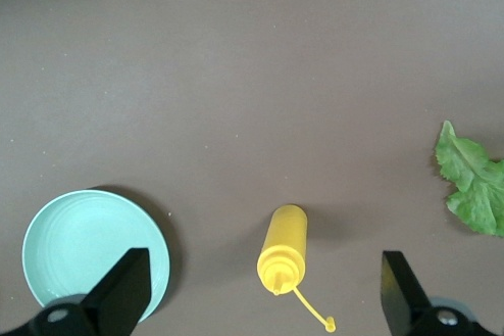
Input: left or right to line up w/ the ruffled green lettuce leaf near (x=492, y=186)?
Output: right
Input: Please report the distance between the fingertips and the yellow squeeze bottle near (x=284, y=244).
Output: about 9.4 inches
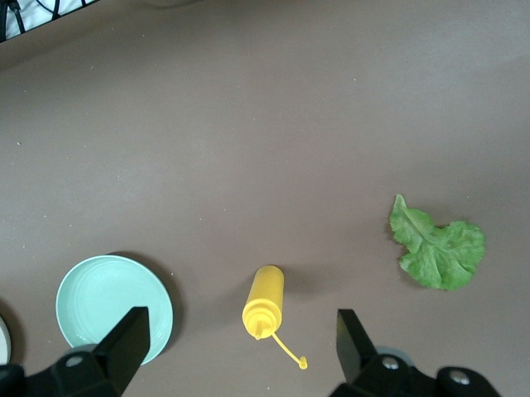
Input: left or right to line up w/ the lettuce near (x=439, y=248)?
Output: right
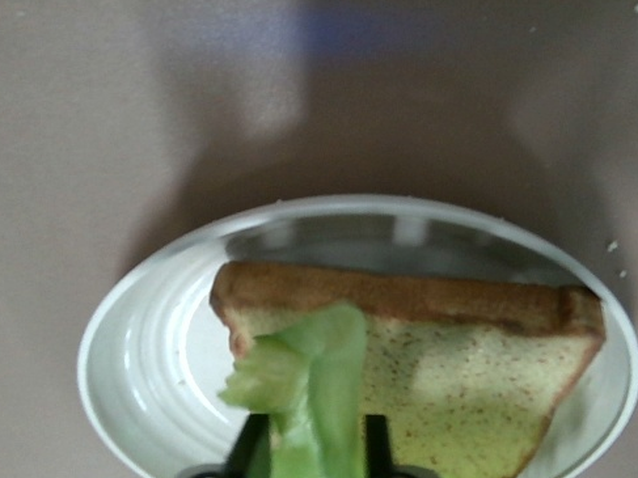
Input: left or right to line up w/ the bread near (x=481, y=364)?
Output: right
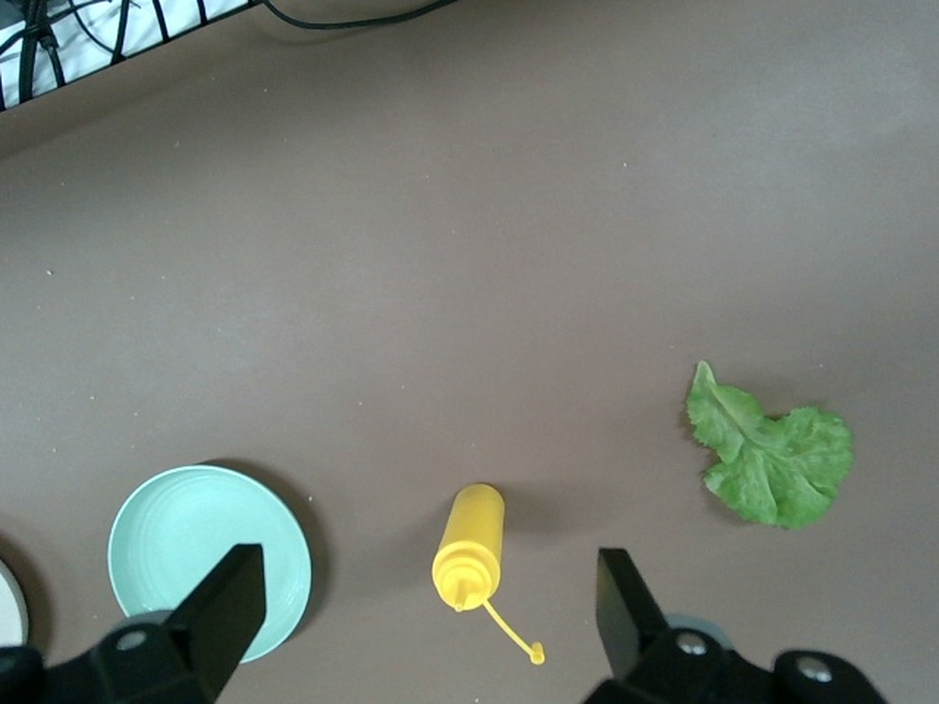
Input: left or right to line up w/ the ruffled green lettuce leaf near (x=771, y=455)?
Output: right
